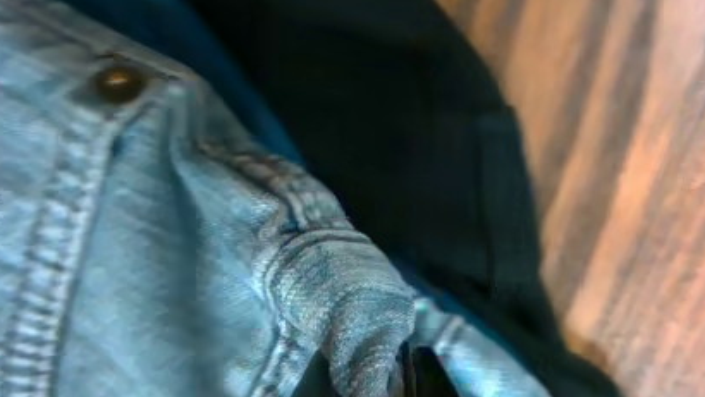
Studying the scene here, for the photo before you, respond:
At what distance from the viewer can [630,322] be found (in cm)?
12.8

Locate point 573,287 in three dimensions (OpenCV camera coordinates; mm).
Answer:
(52, 21, 129)

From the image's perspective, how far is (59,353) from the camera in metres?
0.119

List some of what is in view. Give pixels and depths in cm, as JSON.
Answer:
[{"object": "brass rivet", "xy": [112, 79], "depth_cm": 10.5}]

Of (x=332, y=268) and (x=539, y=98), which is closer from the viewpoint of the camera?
(x=332, y=268)

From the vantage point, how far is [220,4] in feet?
0.379

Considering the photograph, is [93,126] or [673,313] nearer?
[93,126]

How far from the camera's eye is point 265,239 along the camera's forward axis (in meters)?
0.102

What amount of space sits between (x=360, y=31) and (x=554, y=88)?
0.044 m

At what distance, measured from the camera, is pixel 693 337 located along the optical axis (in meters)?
0.126

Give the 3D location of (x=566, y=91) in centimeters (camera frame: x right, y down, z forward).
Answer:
(4.7, -2.3, 11.8)

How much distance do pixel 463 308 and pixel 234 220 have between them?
5.0 cm

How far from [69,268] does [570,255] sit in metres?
0.107

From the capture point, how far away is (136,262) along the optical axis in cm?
11.1

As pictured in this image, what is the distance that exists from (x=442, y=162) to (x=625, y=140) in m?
0.041

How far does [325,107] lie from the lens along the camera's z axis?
0.120m

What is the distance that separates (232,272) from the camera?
0.108 m
